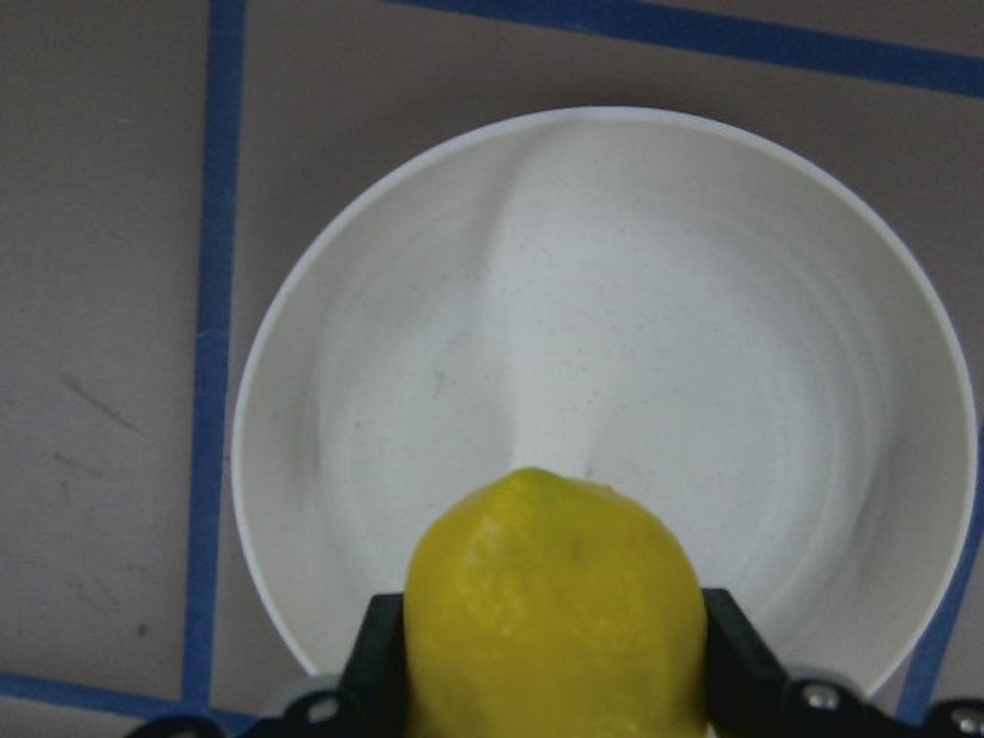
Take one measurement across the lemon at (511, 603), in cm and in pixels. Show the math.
True size ≈ 5.6 cm
Edges: (405, 603), (701, 603)
Apparent size = 701 - 405 = 296 px
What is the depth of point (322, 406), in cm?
20.8
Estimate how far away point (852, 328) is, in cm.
19.5
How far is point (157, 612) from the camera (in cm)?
23.6
